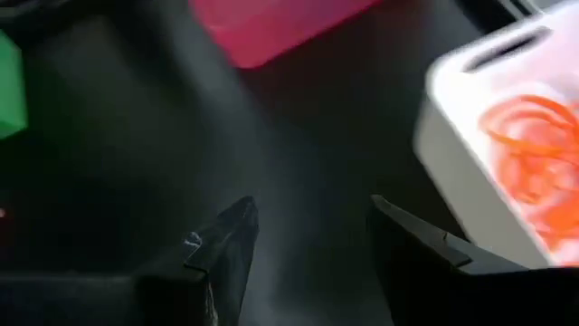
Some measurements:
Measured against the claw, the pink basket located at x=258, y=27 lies left.
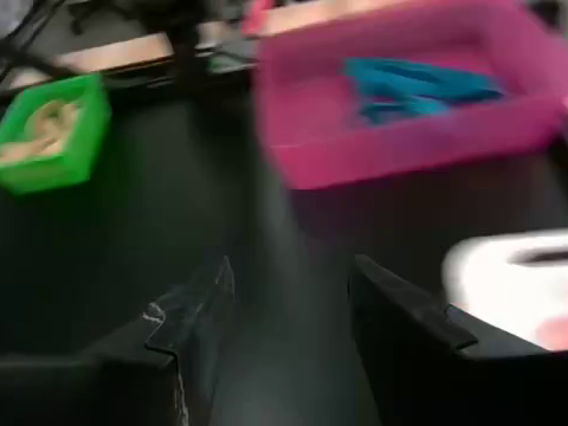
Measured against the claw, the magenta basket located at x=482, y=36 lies right.
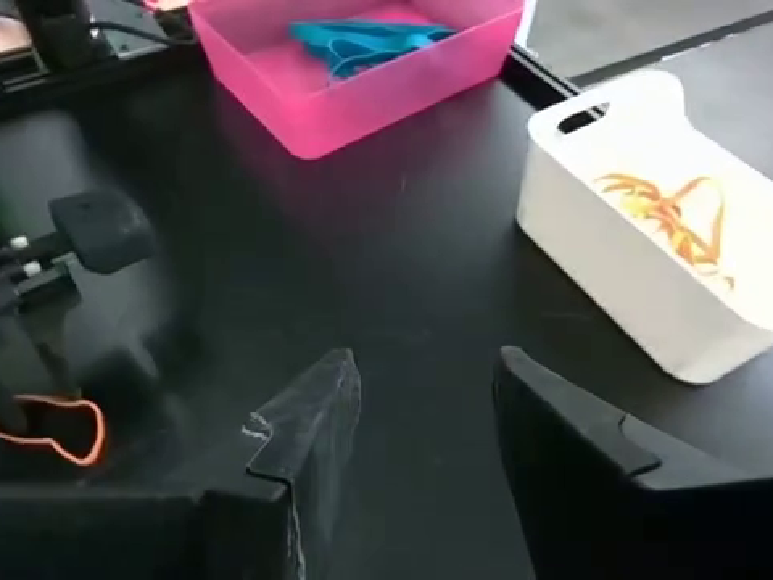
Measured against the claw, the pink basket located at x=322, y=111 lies left.
